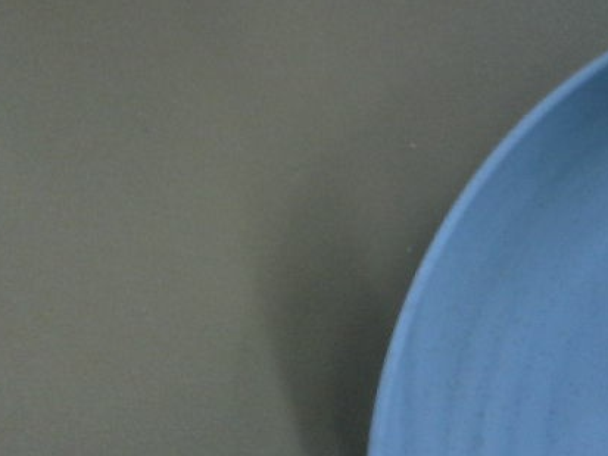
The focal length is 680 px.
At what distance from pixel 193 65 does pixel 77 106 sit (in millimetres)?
29

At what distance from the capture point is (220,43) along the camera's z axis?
171 millimetres

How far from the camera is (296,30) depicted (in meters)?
0.171

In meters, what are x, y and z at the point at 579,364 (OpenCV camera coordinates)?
(0.066, 0.033, 0.161)

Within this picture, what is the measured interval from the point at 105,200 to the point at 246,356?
5.0cm

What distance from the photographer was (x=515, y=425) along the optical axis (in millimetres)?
158

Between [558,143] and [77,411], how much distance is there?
0.415 ft

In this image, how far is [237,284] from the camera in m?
0.166

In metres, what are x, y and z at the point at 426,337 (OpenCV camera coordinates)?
(0.027, 0.025, 0.152)

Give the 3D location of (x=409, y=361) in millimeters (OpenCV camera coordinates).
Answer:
(23, 29, 151)

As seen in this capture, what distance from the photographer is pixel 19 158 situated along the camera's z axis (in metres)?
0.168

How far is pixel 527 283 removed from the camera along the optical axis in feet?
0.521

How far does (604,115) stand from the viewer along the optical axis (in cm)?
15.2

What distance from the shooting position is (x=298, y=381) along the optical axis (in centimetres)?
16.5

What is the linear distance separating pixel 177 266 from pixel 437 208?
65 mm

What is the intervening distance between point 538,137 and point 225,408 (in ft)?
0.313

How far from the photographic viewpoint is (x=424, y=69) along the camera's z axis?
0.170m

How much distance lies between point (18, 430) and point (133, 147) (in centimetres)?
7.0
